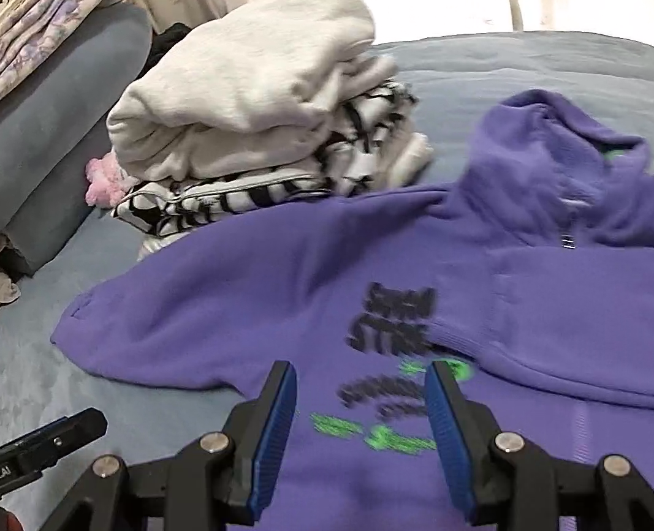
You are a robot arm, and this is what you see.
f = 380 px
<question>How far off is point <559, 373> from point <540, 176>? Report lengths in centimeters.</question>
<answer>19.1 centimeters.</answer>
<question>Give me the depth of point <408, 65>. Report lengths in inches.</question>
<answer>30.5 inches.</answer>
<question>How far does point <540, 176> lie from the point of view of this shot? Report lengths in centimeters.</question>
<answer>30.9 centimeters.</answer>
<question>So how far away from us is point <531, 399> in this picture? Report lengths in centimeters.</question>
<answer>21.6 centimeters.</answer>
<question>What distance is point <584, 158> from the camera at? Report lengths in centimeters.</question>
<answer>35.4 centimeters.</answer>
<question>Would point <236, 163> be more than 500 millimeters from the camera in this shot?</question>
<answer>No.</answer>
